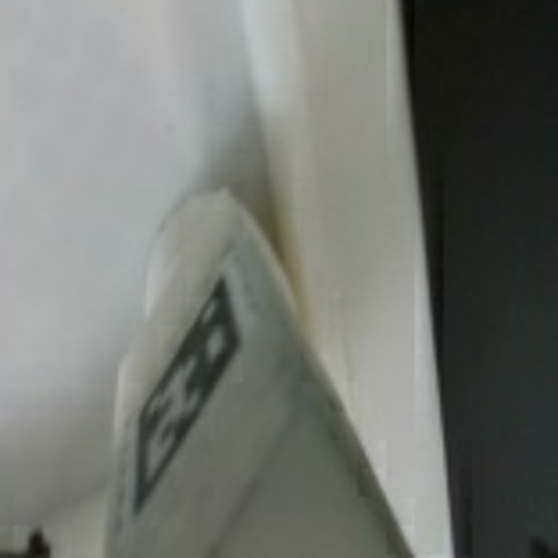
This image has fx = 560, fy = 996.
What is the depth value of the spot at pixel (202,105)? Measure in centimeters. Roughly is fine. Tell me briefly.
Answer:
About 14 cm from the camera.
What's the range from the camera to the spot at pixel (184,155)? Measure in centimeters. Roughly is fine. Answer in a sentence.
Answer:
I'd say 14 cm.
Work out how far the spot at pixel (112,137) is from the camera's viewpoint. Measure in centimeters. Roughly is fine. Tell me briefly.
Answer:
Approximately 13 cm.
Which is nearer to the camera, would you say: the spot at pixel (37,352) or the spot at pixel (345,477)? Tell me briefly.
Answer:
Should be the spot at pixel (345,477).
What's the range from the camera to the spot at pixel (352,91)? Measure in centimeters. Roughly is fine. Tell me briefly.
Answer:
Somewhere near 12 cm.
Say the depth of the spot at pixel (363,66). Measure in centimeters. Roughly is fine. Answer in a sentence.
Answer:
The depth is 12 cm.
